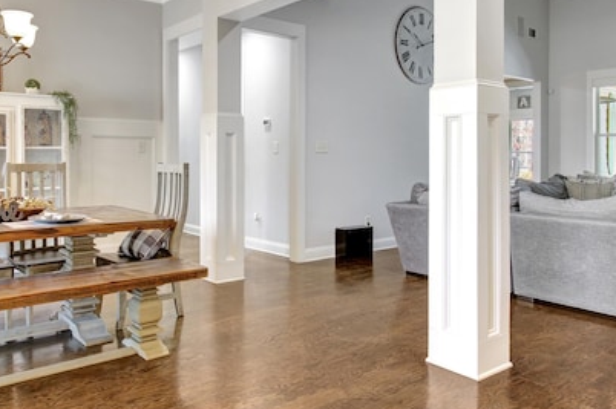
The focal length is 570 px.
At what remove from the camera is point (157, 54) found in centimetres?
580

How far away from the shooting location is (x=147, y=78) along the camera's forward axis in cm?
576

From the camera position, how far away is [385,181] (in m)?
6.32

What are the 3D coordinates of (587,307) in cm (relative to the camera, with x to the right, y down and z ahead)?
(173, 64, 378)

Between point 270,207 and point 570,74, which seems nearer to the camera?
point 270,207

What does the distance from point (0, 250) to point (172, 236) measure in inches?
62.7

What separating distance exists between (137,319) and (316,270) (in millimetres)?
2402

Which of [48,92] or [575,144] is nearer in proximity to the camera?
[48,92]

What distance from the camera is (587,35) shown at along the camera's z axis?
773cm

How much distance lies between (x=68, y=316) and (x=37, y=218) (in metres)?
0.55

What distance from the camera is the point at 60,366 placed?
2584 millimetres

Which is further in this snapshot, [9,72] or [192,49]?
[192,49]

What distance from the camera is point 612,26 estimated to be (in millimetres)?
7533

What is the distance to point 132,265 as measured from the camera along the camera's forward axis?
114 inches

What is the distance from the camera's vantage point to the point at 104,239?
5.57 meters

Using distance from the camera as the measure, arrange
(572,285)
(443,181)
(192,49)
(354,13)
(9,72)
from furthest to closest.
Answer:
1. (192,49)
2. (354,13)
3. (9,72)
4. (572,285)
5. (443,181)

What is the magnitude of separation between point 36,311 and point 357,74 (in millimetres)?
3850

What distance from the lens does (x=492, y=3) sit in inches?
104

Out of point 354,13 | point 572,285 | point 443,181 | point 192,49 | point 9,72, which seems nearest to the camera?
point 443,181

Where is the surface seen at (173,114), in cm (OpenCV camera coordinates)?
(-141, -95, 589)

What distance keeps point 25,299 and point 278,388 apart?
1134 mm

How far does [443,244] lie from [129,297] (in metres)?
1.71

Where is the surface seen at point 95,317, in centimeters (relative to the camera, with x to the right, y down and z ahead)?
(-114, 61, 299)
